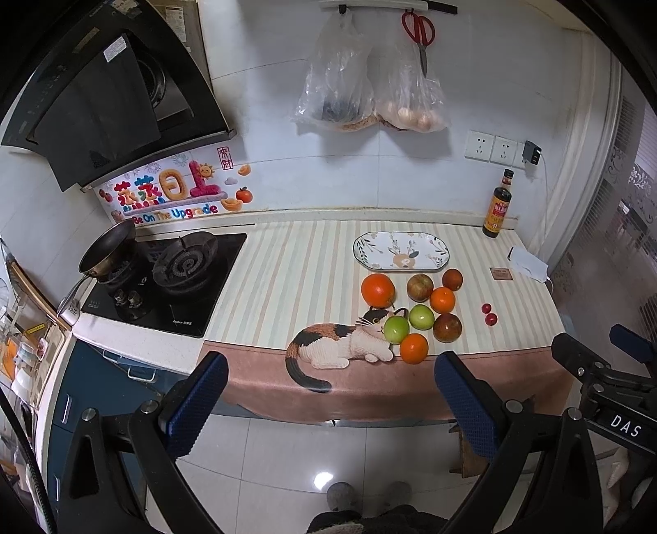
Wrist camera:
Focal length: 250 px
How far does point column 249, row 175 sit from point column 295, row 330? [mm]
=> 510 mm.
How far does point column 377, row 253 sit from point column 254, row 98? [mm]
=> 562 mm.
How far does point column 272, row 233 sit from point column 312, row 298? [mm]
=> 313 mm.
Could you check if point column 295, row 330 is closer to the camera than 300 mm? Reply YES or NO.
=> NO.
